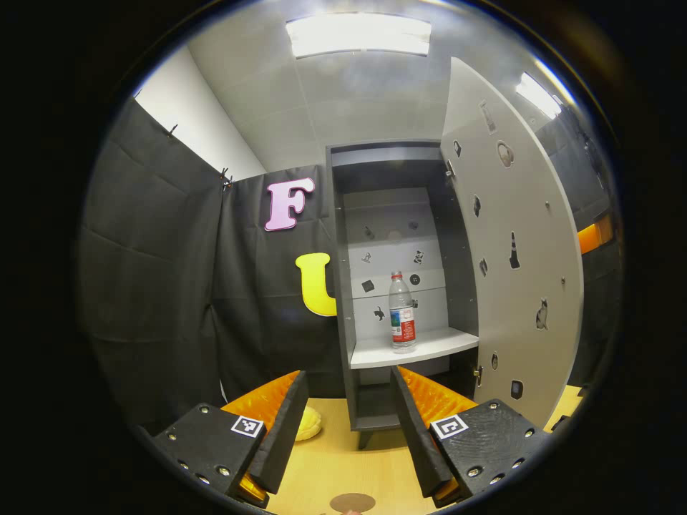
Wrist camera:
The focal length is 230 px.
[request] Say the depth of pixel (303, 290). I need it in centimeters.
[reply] 100.7 centimeters
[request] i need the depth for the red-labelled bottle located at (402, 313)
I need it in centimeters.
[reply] 56.9 centimeters
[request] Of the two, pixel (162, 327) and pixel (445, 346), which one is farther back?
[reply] pixel (162, 327)
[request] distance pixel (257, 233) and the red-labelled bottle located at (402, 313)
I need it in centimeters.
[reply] 90.8 centimeters
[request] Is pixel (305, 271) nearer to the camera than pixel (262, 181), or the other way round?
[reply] pixel (305, 271)
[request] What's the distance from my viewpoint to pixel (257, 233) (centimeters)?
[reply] 115.6 centimeters
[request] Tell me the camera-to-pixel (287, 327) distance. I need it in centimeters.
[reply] 97.5 centimeters
